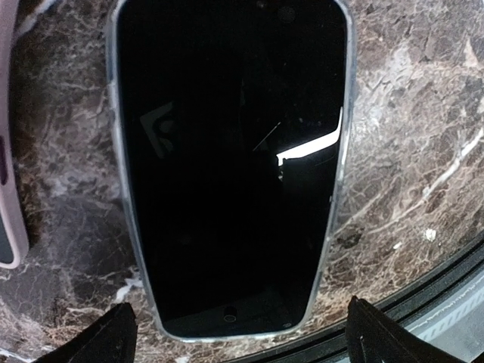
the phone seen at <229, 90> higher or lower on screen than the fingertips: Higher
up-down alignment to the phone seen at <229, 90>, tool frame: Up by 8 cm
